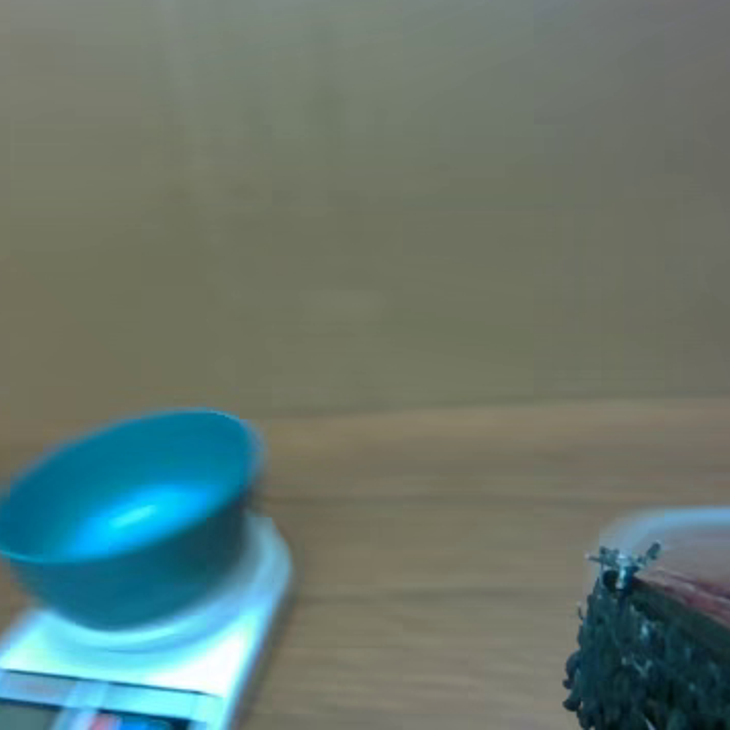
Determine whether the white scale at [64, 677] is positioned to the right of the gripper in the frame.
No.

From the tips of the fingers, how far is it to the teal-blue bowl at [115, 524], in m? A rough figure will do.
Approximately 0.39 meters.

Determine the axial distance between the fingertips and the white scale. [m] A rough figure will do.
Approximately 0.19 meters.

